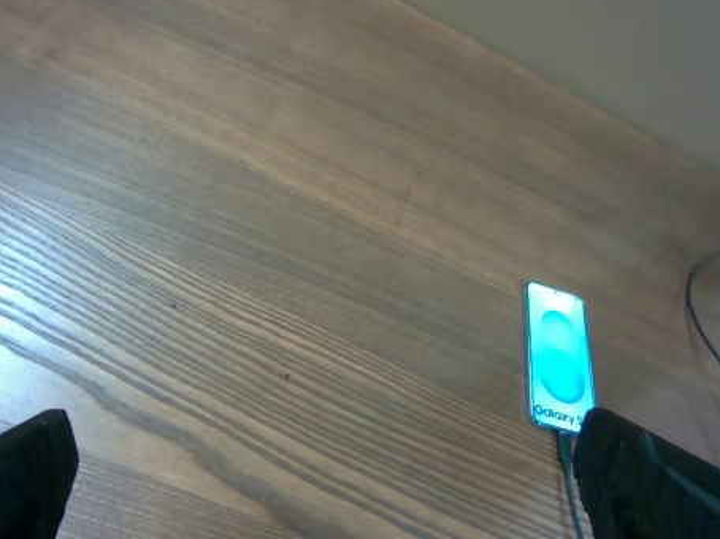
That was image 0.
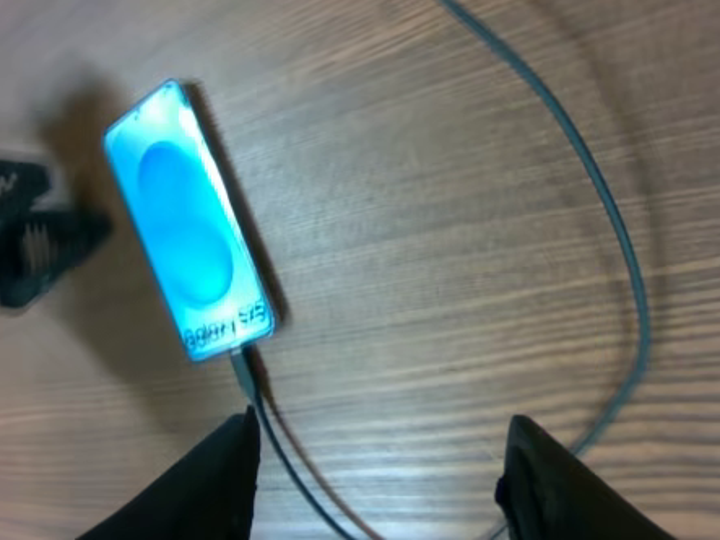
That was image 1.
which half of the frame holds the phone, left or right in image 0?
right
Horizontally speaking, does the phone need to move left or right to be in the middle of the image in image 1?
right
